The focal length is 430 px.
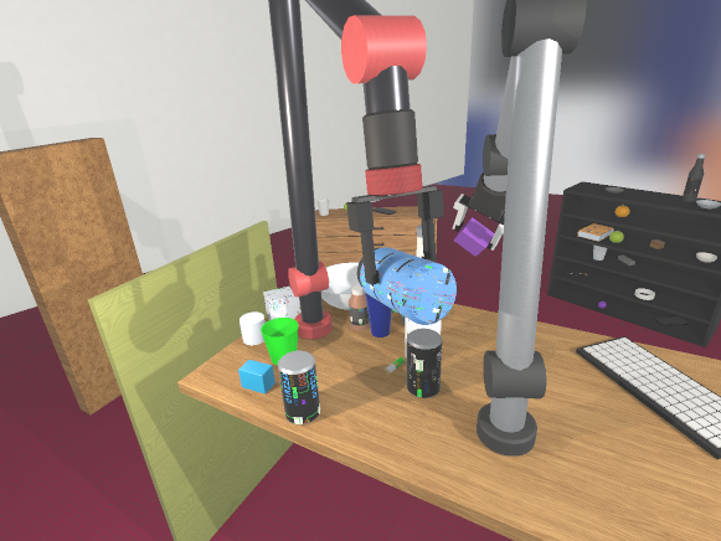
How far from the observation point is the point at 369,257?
54.3 centimetres

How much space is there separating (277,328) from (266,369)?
0.13 metres

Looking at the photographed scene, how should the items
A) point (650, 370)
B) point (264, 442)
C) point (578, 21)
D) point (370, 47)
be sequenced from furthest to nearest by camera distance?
point (264, 442) → point (650, 370) → point (578, 21) → point (370, 47)

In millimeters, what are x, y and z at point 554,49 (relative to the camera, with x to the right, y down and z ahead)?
(235, -269, 523)

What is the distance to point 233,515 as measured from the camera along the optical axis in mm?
1482

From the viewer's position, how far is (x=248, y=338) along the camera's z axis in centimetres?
101.0

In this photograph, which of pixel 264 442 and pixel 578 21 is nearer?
pixel 578 21

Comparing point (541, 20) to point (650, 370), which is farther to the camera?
point (650, 370)

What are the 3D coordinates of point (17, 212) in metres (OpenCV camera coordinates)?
(-1.265, -0.211, 1.572)

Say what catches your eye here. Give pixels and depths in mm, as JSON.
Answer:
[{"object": "cylinder", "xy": [252, 328], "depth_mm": 999}, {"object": "jar", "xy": [411, 286], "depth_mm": 501}, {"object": "block", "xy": [474, 237], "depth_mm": 984}]

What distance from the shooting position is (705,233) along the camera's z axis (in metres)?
2.14

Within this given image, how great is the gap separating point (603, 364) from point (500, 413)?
0.33m

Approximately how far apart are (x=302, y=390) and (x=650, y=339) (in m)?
2.27

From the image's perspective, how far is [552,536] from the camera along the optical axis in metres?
0.58

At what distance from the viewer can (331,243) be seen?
2.73m

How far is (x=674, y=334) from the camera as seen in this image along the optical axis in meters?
2.30

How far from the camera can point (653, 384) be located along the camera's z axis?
0.81 m

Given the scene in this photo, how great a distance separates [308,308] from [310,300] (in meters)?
0.02
